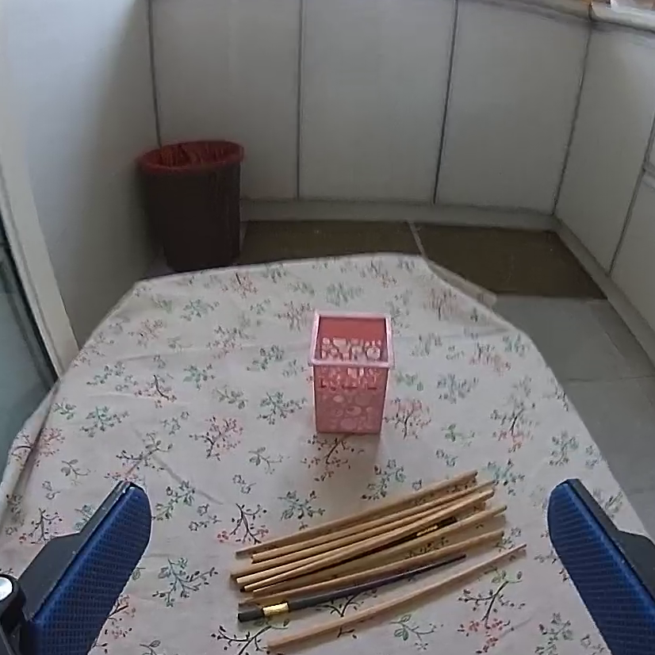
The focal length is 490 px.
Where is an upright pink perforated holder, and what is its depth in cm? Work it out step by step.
Position in the image: (350, 384)
Edges: (349, 434), (351, 314)
Apparent size = √((351 - 349)² + (434 - 314)²) = 120 px
True size ≈ 12.1 cm
Depth = focal length · true size / apparent size = 490 · 12.1 / 120 = 49.4 cm
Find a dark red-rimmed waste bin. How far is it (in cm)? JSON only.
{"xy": [194, 201], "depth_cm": 105.8}
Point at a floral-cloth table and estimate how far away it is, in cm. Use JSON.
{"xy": [162, 404], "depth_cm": 51.1}
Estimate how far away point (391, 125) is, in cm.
123.5
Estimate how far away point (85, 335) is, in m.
0.86
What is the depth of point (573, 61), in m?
1.10
